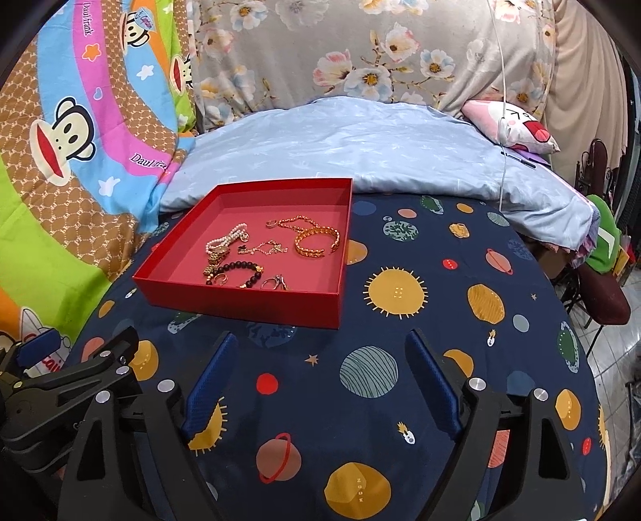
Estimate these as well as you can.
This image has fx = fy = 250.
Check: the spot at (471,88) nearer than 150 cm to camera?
Yes.
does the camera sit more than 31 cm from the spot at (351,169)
Yes.
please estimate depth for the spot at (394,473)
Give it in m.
About 0.129 m.
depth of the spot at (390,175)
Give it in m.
About 0.406 m.
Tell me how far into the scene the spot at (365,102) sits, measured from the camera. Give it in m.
About 0.913 m.
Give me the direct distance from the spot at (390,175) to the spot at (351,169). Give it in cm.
About 7.3 cm.
